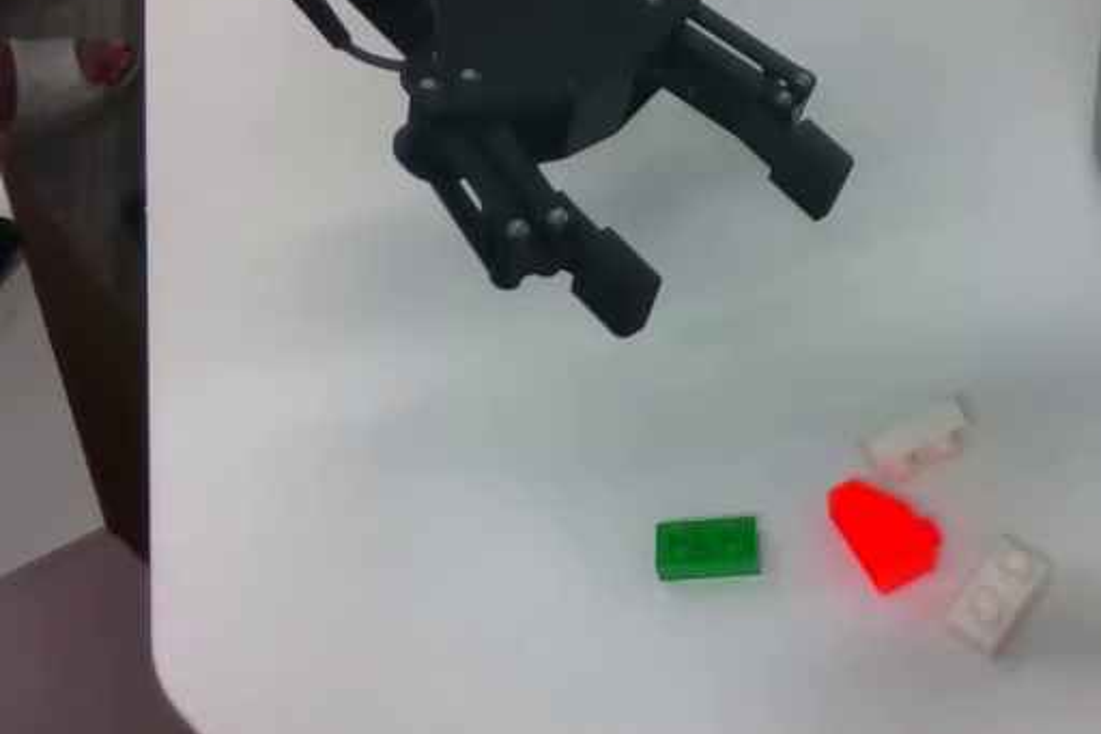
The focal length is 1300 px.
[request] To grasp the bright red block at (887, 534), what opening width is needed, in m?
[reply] 0.023 meters
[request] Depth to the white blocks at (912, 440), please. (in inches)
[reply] 16.0 inches
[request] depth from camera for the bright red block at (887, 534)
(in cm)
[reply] 38.6 centimeters
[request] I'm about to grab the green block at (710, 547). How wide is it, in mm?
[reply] 18 millimeters
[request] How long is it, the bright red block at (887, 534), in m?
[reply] 0.035 meters
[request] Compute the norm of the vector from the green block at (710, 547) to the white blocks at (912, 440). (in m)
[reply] 0.072 meters
